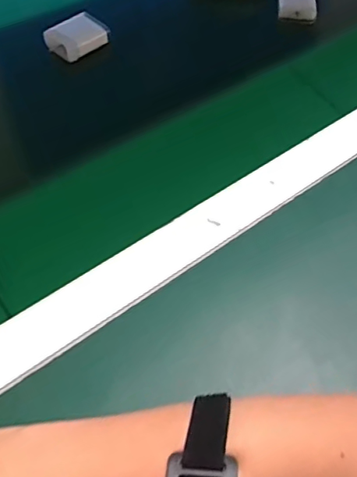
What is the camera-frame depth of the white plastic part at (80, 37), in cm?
52.0
